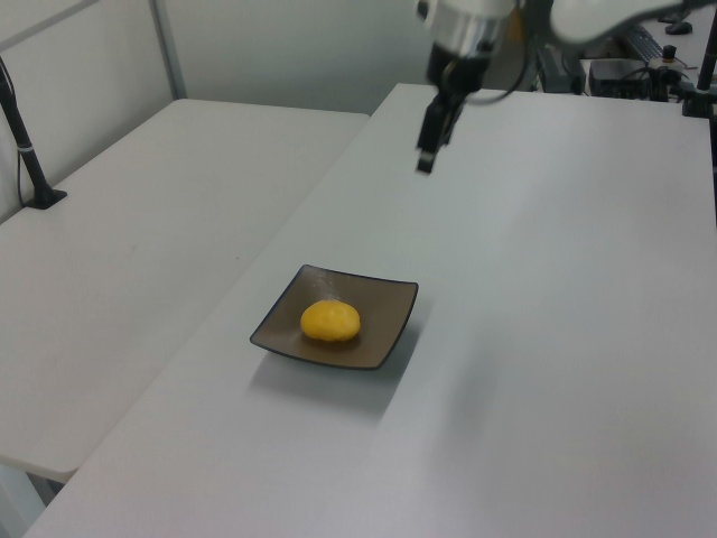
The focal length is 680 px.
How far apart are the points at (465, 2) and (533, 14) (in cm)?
9.7
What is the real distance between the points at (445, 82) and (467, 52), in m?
0.050
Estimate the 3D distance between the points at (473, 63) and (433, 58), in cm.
5.3
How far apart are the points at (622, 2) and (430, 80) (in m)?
0.248
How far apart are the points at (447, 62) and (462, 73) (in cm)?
2.2
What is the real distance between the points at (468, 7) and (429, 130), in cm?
15.1
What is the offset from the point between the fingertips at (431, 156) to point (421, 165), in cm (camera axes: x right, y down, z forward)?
-1.9, 2.0, -4.8
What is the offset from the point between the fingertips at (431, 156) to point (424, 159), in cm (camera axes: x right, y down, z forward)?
-1.6, 1.4, -5.7
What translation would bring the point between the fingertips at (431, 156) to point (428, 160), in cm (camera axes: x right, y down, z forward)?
-1.1, 1.6, -5.8
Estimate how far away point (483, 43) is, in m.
0.803
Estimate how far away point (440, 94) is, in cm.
85.8
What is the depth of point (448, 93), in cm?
85.3
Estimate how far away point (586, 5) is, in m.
0.680
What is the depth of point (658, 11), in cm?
69.9
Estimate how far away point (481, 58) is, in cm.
83.9
